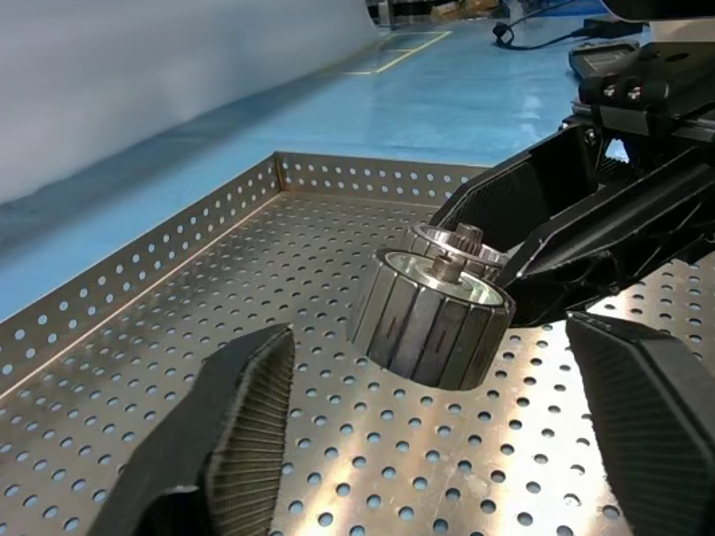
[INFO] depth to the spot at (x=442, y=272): 11.4 cm
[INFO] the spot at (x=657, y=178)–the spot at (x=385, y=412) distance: 18.3 cm
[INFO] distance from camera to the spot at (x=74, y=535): 23.4 cm
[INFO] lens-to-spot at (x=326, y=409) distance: 27.3 cm
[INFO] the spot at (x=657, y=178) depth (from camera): 12.6 cm
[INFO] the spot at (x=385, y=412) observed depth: 27.0 cm
